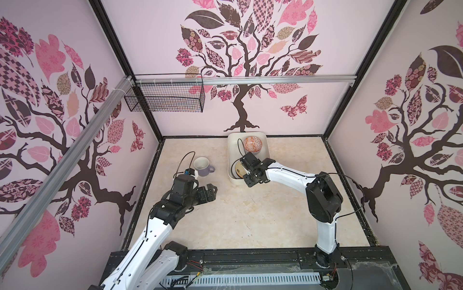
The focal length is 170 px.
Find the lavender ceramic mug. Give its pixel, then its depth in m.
(202, 165), 1.051 m
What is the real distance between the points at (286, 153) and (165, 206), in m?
0.83
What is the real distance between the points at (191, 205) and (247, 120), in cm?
73.3
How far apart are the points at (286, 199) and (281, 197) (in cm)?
3.1
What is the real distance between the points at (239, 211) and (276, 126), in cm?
64.8
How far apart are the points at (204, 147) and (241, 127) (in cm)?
29.3
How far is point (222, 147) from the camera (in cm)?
118.1
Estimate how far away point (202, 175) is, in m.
1.03
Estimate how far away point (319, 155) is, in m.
1.14
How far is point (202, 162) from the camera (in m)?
1.00
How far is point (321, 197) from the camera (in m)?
0.51
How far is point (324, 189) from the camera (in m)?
0.57
